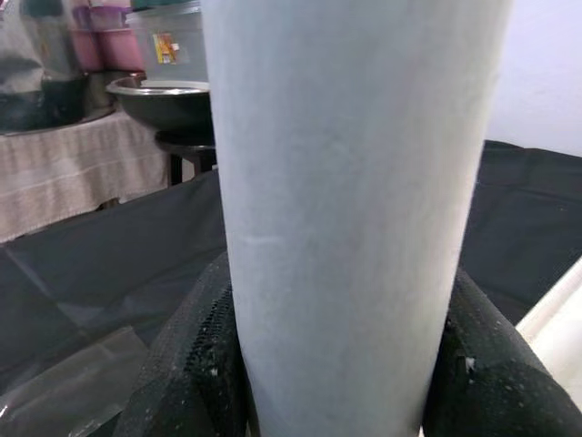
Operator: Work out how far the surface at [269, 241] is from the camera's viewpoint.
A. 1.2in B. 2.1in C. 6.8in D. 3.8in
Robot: B.
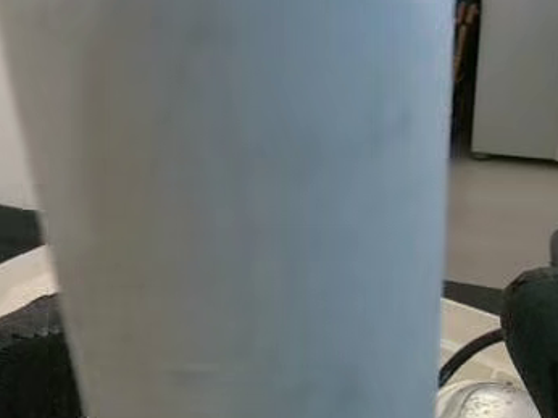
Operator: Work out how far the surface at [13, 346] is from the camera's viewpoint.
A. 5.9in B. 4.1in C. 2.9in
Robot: C.
